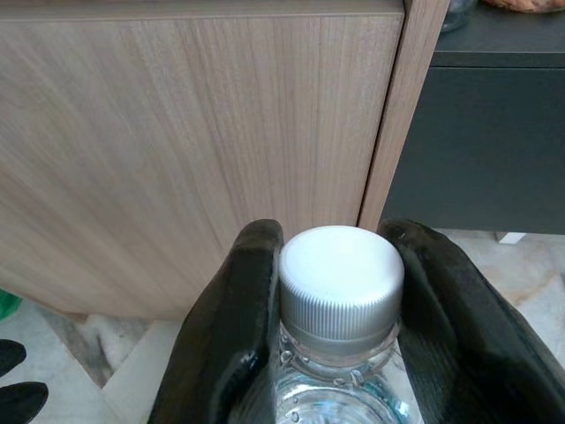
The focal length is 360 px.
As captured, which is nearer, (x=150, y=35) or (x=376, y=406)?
(x=376, y=406)

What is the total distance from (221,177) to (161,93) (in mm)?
79

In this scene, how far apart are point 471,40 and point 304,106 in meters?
0.264

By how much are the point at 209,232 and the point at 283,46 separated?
0.209 m

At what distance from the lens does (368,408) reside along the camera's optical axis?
0.086 m

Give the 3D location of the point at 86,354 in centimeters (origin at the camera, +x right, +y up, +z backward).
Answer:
(-43.0, -32.3, -78.6)

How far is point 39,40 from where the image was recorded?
159mm

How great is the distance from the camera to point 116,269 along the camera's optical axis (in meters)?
0.450

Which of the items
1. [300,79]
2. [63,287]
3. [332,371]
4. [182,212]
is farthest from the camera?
[63,287]

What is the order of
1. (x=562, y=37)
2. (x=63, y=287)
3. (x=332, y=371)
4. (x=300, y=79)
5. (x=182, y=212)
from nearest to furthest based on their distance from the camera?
(x=332, y=371), (x=300, y=79), (x=182, y=212), (x=562, y=37), (x=63, y=287)

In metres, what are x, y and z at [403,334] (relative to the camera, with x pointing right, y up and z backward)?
(0.027, -0.028, -0.079)

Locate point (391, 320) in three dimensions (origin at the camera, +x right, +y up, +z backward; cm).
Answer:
(2.3, -2.4, -7.6)

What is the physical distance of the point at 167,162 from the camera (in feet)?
0.777

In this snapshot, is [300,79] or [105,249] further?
[105,249]

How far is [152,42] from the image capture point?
0.523 ft

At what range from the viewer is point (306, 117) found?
202mm

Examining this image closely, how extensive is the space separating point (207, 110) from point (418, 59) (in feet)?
0.366

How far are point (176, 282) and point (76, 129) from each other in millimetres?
316

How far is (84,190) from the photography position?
274 mm

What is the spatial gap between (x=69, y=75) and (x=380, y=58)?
153mm

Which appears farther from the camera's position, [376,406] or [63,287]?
[63,287]

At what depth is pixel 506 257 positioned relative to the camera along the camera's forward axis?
86.1cm

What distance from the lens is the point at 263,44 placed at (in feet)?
0.536
